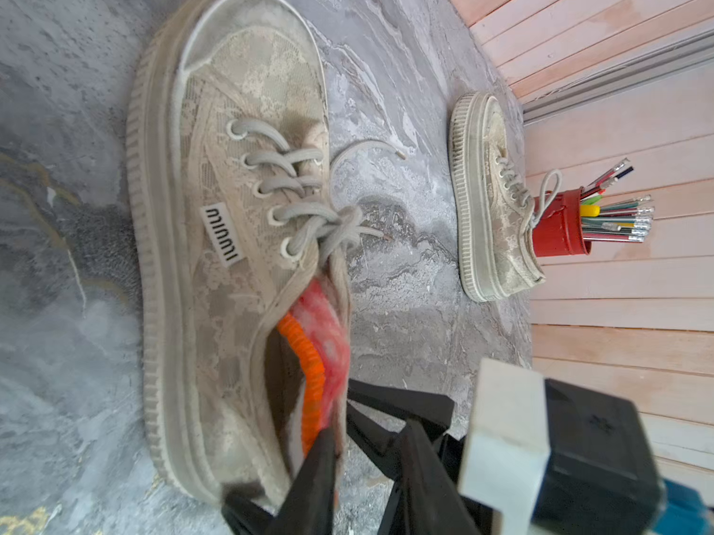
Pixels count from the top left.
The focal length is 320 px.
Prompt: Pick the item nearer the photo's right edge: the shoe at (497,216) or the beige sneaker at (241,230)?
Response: The shoe.

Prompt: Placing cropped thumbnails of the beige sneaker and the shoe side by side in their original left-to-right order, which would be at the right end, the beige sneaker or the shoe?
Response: The shoe.

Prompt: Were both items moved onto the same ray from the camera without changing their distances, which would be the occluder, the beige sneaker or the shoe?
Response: The beige sneaker.

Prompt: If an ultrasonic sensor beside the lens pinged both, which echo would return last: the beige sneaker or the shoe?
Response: The shoe.

